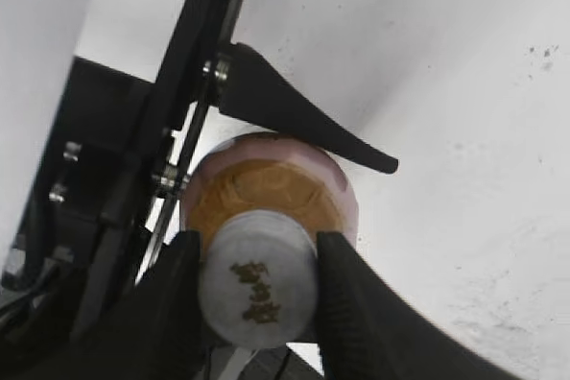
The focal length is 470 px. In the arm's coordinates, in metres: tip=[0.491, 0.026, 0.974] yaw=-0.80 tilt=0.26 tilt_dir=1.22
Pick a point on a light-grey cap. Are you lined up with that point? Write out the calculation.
Light-grey cap: at (255, 280)
Where the gripper would land: (260, 267)
Offset right in the picture ≈ 0.001 m
Offset up in the picture ≈ 0.004 m
Picture right, in the arm's axes = (cos(yaw), sin(yaw)) = (cos(-0.80), sin(-0.80)) = (0.697, -0.717)
Picture up, in the arm's axes = (-sin(yaw), cos(yaw)) = (0.717, 0.697)
Move = offset right × picture right + offset up × picture up = 0.001 × (0.697, -0.717) + 0.004 × (0.717, 0.697) = (0.004, 0.002) m
New position = tip + move = (0.491, 0.026) + (0.004, 0.002) = (0.495, 0.028) m
Length of the move = √(0.004² + 0.002²) = 0.004 m
Lined up (within 0.02 m)? 0.004 < 0.02, so yes
